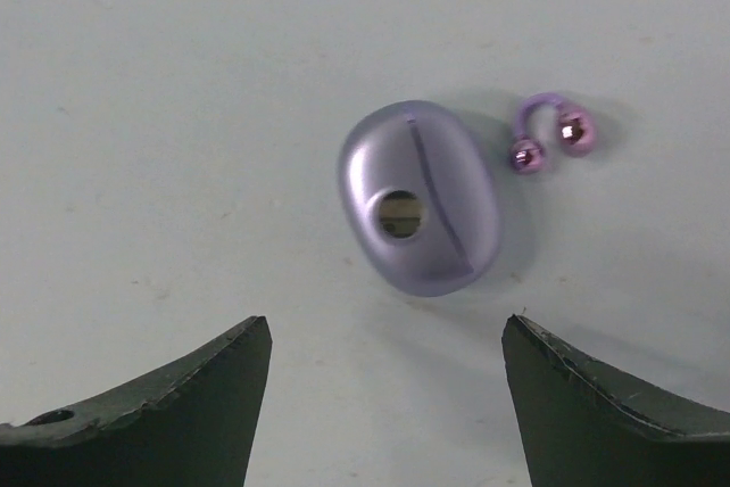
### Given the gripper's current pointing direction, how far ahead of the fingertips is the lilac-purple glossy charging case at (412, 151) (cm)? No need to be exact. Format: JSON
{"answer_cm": 4}

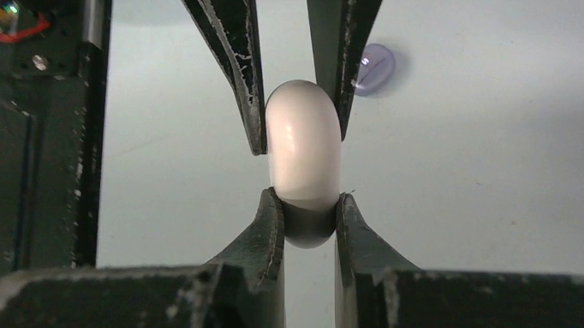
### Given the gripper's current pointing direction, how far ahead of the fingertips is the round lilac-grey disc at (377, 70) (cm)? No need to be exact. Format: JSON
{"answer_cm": 25}

